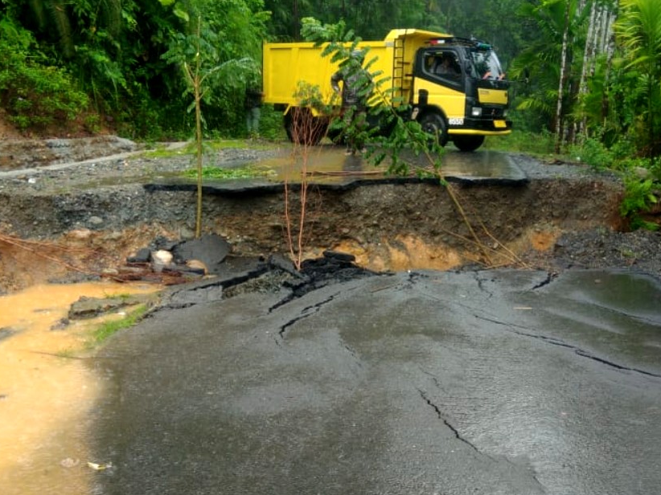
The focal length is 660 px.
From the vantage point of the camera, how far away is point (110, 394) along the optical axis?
450 centimetres

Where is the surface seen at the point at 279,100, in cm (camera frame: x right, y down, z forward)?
(-123, -356, 1600)

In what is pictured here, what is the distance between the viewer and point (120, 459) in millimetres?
3680

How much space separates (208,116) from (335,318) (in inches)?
490

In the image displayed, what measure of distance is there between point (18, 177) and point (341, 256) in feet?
13.9

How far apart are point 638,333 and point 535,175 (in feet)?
15.3

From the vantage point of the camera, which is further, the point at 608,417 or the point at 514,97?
the point at 514,97

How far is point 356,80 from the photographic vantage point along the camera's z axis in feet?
27.8

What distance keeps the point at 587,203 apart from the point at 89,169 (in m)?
7.21

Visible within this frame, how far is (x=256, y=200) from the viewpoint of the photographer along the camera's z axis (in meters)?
8.54

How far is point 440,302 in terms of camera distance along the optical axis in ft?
21.3

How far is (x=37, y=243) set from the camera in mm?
7232

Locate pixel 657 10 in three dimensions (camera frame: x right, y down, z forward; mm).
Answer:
(4812, -3486, 9704)

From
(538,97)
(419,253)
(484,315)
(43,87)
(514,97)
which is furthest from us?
(514,97)

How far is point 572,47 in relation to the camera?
19.5m

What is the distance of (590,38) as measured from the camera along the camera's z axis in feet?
52.0

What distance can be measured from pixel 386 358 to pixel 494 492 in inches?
73.0

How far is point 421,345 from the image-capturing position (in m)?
5.30

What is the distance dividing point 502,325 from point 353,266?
2649mm

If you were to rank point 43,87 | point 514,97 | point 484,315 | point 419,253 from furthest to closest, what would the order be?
point 514,97 → point 43,87 → point 419,253 → point 484,315

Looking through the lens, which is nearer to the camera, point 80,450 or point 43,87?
point 80,450

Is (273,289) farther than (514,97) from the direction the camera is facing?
No

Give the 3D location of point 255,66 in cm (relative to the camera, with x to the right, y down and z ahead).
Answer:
(-100, -241, 882)
